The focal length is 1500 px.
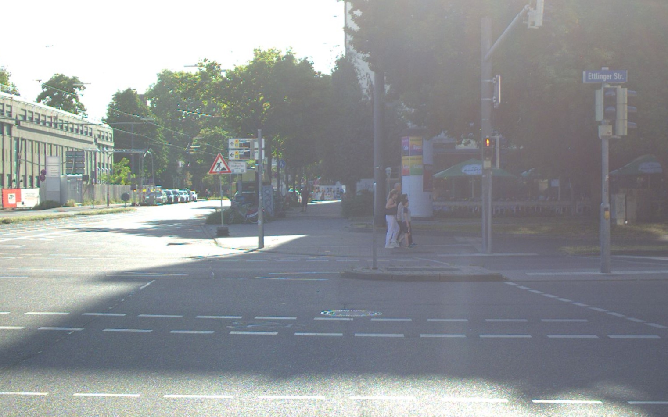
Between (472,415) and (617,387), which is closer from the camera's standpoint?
(472,415)

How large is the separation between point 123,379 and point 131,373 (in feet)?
1.11

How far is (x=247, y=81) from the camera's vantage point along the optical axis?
7644 cm

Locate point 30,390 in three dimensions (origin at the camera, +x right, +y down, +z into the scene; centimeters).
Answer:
(-234, 140, 1164)

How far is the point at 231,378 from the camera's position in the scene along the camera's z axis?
12.7 metres

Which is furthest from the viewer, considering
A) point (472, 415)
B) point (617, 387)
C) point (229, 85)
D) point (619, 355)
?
point (229, 85)

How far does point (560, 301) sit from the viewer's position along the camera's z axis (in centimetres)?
2074

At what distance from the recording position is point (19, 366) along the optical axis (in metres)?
13.3

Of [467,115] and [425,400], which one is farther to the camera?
[467,115]

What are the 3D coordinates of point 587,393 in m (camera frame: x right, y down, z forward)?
(2.06, 1.49, 12.18)

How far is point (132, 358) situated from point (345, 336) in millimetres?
3098

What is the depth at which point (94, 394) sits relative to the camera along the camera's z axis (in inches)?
456

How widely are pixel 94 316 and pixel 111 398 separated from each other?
6.86m

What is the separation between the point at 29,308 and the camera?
19009mm

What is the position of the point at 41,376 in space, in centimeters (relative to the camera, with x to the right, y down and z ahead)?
(-245, 140, 1262)

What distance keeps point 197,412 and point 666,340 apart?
706 centimetres

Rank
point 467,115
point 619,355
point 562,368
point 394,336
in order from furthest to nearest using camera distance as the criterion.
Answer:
point 467,115 → point 394,336 → point 619,355 → point 562,368

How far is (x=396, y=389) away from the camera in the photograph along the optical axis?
12.1m

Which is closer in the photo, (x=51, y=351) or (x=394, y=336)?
(x=51, y=351)

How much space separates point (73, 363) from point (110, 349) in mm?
1163

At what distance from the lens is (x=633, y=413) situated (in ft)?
36.3

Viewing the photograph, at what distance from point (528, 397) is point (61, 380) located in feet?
12.5

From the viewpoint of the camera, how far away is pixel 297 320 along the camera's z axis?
59.7ft
